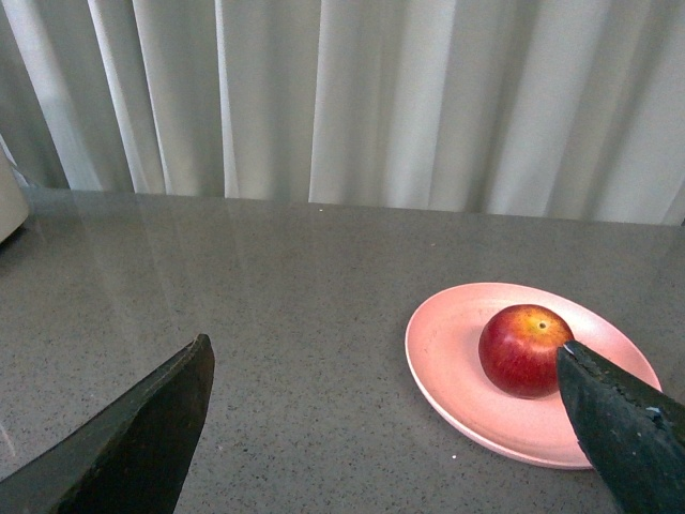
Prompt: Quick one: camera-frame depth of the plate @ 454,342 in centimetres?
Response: Roughly 44.5 centimeters.

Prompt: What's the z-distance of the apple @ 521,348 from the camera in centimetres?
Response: Somewhere near 35.0 centimeters.

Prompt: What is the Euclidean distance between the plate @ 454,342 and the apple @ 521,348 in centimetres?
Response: About 10.1 centimeters apart.

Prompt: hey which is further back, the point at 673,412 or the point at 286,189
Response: The point at 286,189 is further away.

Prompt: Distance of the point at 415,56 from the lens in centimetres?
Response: About 60.5 centimeters from the camera.

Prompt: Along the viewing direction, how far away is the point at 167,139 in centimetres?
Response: Estimated at 70.2 centimeters.

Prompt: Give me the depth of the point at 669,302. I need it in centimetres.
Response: 51.7 centimeters.

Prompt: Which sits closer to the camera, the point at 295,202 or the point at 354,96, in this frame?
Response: The point at 354,96.

